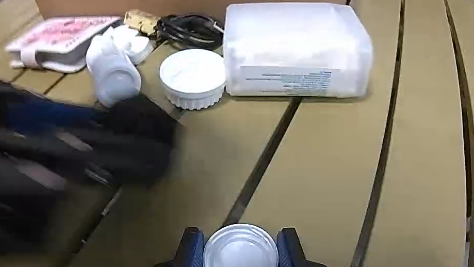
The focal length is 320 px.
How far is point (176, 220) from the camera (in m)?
0.140
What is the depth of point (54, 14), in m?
0.269
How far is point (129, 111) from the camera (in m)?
0.120
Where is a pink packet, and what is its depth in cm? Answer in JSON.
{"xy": [60, 37], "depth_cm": 22.4}
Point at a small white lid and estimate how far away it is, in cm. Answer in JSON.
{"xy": [241, 259], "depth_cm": 12.2}
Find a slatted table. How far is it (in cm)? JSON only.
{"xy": [426, 140], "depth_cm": 16.5}
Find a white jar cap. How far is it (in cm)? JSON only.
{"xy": [192, 78], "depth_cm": 17.8}
